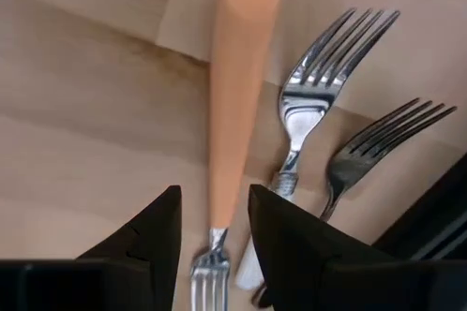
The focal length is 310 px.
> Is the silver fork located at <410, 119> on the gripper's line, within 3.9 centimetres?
nope
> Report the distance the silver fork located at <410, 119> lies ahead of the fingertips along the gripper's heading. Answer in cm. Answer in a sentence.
I'd say 3.1 centimetres.
